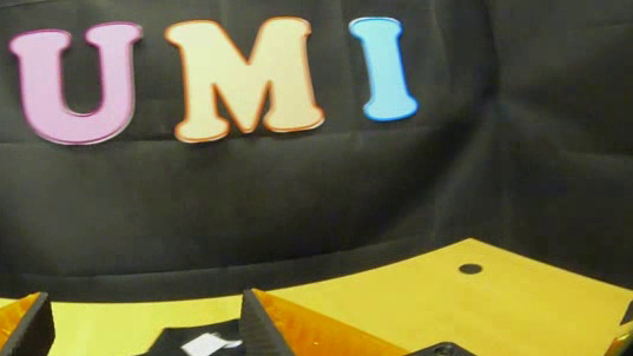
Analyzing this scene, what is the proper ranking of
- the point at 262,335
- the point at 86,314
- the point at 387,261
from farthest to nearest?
the point at 387,261
the point at 86,314
the point at 262,335

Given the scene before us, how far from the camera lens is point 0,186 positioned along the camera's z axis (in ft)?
1.997

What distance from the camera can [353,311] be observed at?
62.4 centimetres

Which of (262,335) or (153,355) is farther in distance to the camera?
(153,355)

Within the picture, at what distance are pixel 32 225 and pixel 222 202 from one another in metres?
0.438

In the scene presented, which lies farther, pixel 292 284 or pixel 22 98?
pixel 292 284

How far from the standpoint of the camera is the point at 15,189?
62.4 cm

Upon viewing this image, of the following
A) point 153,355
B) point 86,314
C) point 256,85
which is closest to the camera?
point 153,355

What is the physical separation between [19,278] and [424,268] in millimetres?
924

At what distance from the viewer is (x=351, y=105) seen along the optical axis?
0.872 m

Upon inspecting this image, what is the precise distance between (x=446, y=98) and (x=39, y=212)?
106.4 centimetres

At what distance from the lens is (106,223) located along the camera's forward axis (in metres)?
0.712

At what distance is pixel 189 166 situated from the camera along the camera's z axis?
2.489 feet

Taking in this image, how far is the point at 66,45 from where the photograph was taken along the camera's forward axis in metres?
0.625

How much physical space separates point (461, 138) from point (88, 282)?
102.9cm

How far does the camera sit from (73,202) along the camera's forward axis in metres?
0.680

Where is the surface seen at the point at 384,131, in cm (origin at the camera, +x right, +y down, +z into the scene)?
(17.2, -11.9, 90.9)

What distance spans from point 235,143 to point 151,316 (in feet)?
1.430

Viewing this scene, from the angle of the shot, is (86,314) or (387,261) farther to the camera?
(387,261)

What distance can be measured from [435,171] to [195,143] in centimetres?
62.7

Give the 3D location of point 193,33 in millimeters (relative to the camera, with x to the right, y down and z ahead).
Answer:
(-253, -359, 727)

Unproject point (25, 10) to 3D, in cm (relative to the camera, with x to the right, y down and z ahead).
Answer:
(-63.6, -43.7, 57.3)

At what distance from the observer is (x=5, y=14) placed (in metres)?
0.555
